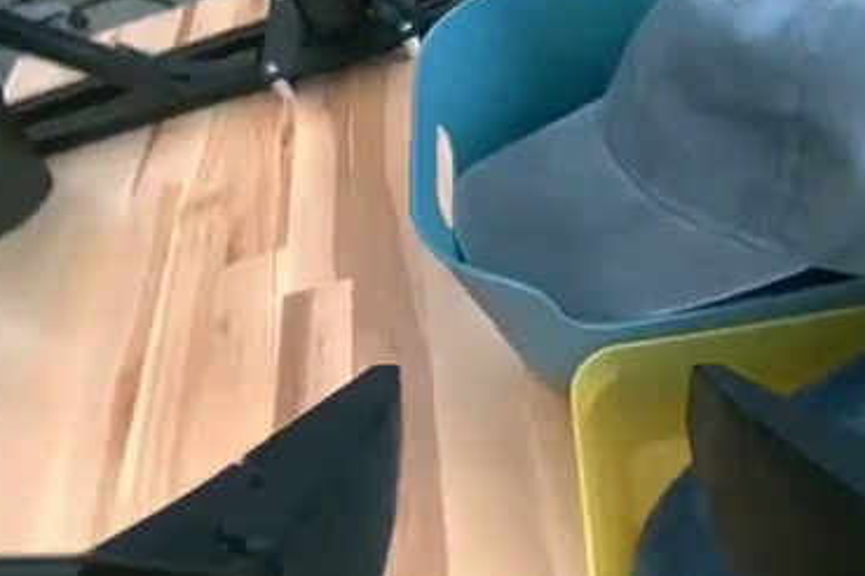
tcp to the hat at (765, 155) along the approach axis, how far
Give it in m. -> 0.167 metres forward.
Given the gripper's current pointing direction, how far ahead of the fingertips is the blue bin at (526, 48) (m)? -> Around 0.309 metres to go.
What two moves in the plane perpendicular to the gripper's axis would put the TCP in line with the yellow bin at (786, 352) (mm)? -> The gripper should go 103 millimetres right and 76 millimetres down.
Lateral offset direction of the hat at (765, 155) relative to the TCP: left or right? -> Looks like right.
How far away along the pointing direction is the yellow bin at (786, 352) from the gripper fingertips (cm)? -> 15.9 centimetres ahead.
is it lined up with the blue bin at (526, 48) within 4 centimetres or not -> Yep
